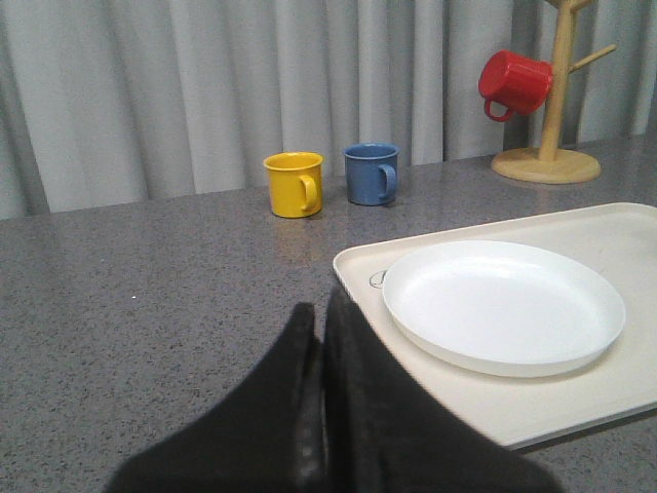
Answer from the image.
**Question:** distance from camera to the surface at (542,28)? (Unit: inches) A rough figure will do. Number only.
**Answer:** 31

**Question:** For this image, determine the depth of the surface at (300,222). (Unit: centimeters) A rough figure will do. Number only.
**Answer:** 63

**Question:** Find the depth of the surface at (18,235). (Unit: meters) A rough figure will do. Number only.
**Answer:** 0.63

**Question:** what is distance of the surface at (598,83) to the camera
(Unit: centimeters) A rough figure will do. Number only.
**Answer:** 85

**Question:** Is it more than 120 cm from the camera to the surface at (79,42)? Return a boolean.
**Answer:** False

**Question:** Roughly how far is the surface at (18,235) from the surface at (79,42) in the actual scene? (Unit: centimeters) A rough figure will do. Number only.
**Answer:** 25

